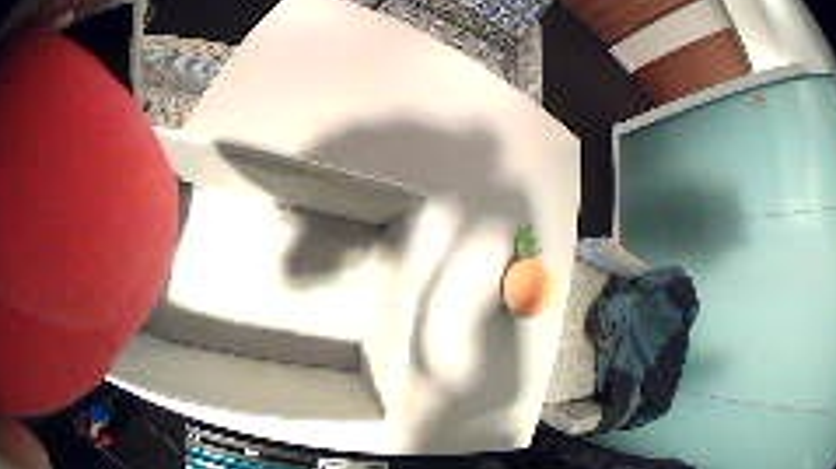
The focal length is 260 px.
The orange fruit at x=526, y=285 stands 7.1 centimeters high.
